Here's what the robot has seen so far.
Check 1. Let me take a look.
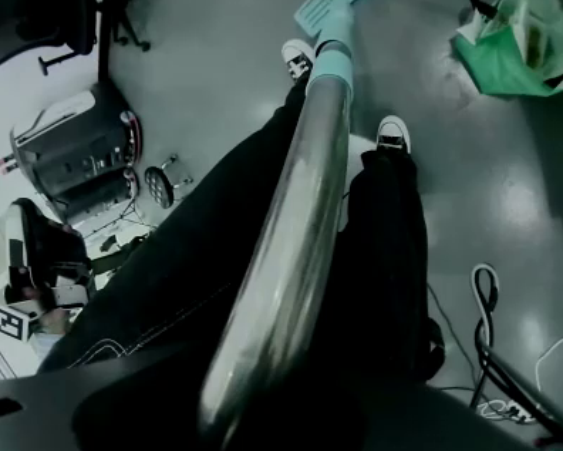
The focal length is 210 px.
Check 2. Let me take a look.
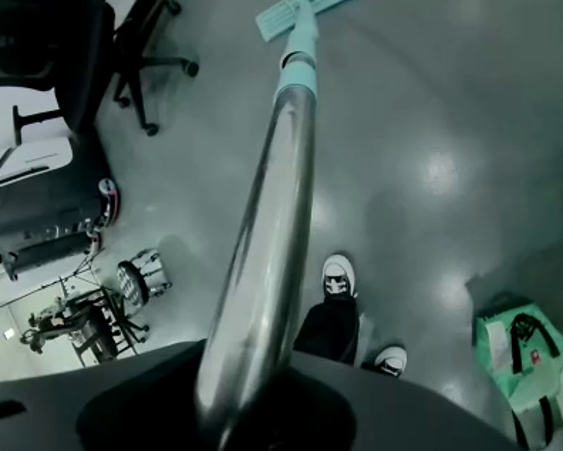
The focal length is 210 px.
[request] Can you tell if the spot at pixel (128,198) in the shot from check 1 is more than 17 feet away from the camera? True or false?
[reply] False.
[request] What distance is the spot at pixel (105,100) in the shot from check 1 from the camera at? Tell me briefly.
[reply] Close to 4.3 feet.
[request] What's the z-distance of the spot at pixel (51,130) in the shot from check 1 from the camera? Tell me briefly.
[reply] Roughly 3.3 feet.
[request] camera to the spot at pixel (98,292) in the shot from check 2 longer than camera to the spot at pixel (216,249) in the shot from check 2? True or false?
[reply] True.
